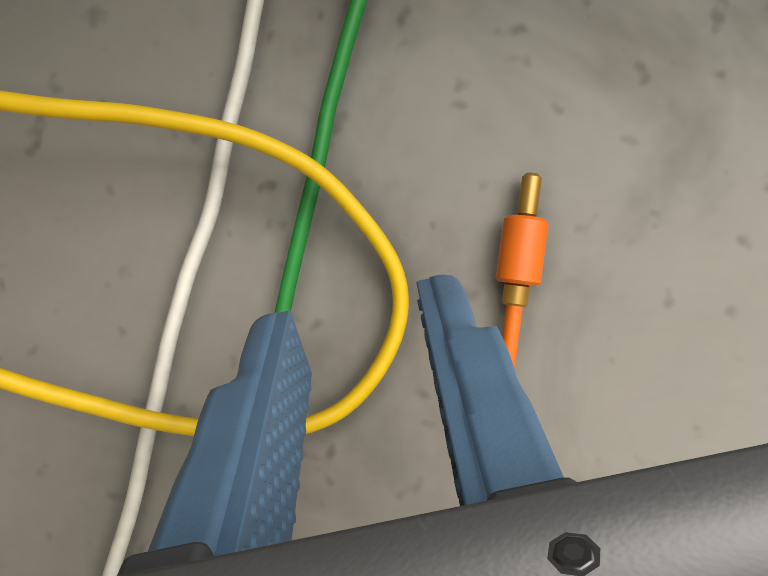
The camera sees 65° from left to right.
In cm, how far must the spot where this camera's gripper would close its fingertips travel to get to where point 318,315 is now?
8.0

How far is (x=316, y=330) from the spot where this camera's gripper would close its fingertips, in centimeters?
8.0

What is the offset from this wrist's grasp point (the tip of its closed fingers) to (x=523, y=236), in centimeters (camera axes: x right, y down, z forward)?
(5.4, -2.8, 5.6)

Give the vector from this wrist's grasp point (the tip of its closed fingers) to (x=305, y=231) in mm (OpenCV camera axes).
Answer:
(-24, -31, 72)

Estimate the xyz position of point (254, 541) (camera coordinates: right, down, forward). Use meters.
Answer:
(-0.019, 0.038, 0.089)

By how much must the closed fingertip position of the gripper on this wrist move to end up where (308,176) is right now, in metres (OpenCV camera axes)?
(-0.020, -0.049, 0.053)

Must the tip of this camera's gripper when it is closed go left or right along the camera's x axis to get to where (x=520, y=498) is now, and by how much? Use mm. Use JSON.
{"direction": "right", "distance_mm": 20}

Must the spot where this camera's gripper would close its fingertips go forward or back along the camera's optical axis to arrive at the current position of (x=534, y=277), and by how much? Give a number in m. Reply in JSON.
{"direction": "forward", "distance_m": 0.058}

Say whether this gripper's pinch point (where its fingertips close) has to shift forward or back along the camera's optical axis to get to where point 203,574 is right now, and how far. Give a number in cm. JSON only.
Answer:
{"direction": "back", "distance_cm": 8.9}

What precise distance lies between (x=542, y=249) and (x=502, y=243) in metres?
0.014

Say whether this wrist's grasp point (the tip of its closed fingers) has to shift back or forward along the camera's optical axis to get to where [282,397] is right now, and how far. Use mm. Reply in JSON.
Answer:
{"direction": "back", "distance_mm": 29}

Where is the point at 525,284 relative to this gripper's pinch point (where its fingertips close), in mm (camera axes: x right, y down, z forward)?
(55, -12, 58)

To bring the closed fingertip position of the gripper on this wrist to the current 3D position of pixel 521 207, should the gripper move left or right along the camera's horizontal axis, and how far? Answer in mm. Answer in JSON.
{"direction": "right", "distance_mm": 55}

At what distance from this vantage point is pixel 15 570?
0.783 ft

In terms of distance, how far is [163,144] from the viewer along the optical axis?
232mm

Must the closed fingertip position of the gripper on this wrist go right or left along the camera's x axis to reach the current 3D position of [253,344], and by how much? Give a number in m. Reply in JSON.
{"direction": "left", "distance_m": 0.024}

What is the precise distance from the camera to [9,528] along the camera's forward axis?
23.8 centimetres

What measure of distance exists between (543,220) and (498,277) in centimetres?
2.5

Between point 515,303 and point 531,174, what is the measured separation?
4.6 centimetres

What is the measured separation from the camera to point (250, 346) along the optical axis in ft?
0.443
